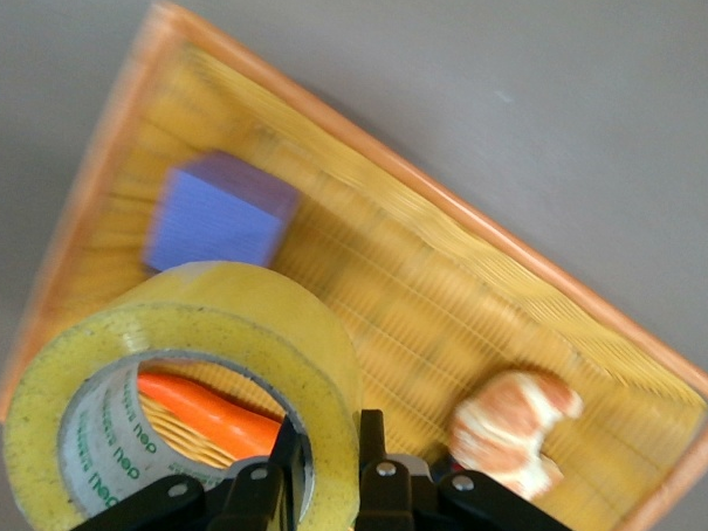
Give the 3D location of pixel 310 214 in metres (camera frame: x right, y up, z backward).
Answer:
(-0.029, 0.034, -0.301)

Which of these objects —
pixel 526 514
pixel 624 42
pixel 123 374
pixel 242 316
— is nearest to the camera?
pixel 526 514

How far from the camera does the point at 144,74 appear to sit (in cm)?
22.3

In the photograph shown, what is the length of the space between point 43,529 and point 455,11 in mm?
308

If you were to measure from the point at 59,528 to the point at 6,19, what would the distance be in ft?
1.012

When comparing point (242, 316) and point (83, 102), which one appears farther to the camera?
point (83, 102)

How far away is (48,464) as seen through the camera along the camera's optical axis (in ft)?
0.442

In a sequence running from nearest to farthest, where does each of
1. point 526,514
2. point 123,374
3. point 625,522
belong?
point 526,514
point 123,374
point 625,522

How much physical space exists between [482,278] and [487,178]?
0.216ft

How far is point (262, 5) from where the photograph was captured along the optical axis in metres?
0.274

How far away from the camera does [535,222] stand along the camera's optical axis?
0.296m

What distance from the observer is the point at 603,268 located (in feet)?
0.986

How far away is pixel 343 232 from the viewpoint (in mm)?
303

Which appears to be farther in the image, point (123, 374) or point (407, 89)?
point (407, 89)

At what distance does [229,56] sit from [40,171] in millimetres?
190

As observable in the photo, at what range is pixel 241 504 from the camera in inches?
3.98

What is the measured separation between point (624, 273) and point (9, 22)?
43.1 centimetres

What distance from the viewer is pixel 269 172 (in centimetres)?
29.4

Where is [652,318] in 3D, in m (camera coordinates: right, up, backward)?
(0.207, -0.037, -0.307)

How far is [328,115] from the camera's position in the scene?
0.220 m

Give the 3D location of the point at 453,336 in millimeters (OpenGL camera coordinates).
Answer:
(70, -50, -319)

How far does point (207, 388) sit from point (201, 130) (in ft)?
0.624
